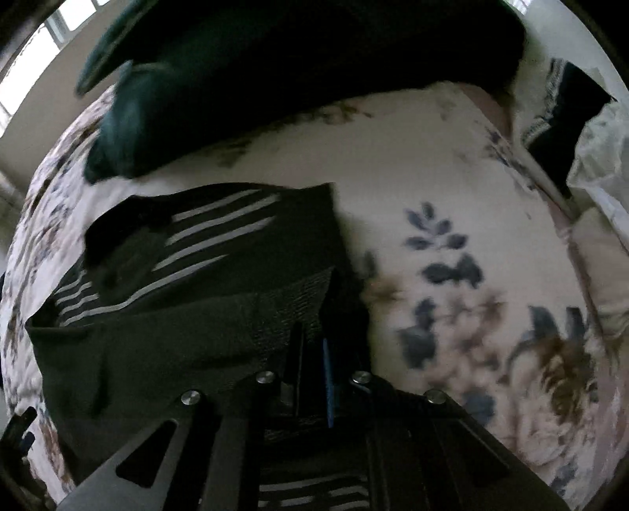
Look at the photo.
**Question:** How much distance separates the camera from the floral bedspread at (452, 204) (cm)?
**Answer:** 19.7 cm

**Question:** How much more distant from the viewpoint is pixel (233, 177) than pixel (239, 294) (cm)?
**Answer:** 6.1 cm

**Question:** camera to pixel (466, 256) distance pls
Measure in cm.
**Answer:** 18.1 cm

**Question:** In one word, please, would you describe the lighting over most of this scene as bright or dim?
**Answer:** Dim

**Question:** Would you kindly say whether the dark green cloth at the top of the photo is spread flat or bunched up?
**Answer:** Bunched up

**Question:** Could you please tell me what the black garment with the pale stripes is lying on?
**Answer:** The black striped garment is lying on a floral-patterned fabric surface.

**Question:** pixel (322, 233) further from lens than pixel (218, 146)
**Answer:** no

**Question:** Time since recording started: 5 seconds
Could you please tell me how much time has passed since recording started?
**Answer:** 5 seconds have passed since recording started.

